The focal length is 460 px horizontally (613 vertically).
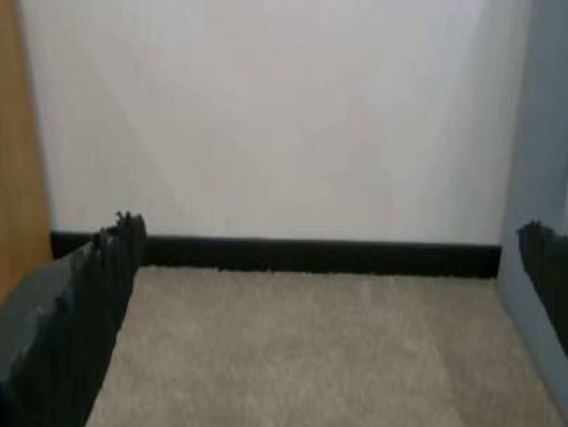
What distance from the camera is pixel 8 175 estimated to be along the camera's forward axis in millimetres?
737

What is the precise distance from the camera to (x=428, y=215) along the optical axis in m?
0.83

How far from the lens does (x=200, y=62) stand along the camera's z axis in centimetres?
78.2

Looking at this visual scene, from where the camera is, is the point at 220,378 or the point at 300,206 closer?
the point at 220,378

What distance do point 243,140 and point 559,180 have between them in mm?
488

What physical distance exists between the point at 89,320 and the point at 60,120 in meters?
0.82

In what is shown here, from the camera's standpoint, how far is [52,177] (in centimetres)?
84.6

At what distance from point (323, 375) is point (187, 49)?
1.491ft

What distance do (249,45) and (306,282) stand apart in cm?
32.4

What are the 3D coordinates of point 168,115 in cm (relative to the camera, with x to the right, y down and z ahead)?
(-19.9, -12.7, 80.7)

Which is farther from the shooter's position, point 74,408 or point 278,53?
point 278,53

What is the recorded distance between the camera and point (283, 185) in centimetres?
82.7

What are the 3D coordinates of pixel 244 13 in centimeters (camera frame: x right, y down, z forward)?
(-6.4, -24.3, 75.8)

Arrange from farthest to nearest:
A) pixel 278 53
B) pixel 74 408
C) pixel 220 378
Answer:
pixel 278 53 > pixel 220 378 > pixel 74 408

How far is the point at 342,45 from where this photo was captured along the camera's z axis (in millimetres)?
761

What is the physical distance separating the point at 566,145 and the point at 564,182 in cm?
3.7

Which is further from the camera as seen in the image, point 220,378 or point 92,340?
point 220,378

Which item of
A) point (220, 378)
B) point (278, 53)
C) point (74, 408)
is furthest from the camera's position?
point (278, 53)

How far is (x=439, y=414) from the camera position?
585 millimetres

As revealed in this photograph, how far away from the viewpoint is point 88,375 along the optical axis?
0.312 ft

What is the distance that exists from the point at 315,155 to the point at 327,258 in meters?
0.15

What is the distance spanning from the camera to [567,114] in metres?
0.60

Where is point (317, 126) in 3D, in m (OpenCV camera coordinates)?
(0.058, -0.112, 0.797)
